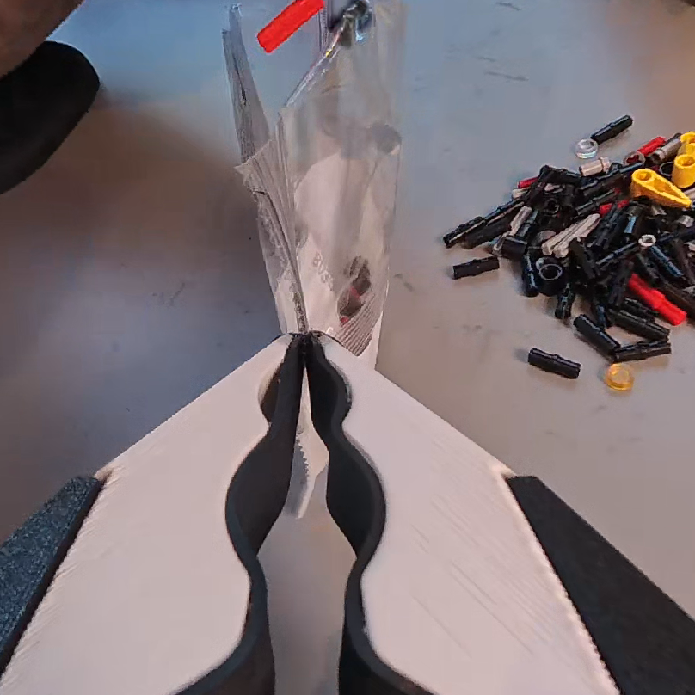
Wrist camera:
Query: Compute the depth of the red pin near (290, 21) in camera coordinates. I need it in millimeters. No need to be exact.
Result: 153 millimetres
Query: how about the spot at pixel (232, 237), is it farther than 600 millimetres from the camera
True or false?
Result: False
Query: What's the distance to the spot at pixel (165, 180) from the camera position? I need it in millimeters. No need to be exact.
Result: 334 millimetres
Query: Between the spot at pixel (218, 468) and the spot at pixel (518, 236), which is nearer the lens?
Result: The spot at pixel (218, 468)
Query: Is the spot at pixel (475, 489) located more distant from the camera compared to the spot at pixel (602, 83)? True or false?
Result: False
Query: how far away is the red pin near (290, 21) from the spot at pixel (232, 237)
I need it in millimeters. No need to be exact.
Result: 153 millimetres
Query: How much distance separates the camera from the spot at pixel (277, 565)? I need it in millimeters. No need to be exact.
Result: 200 millimetres
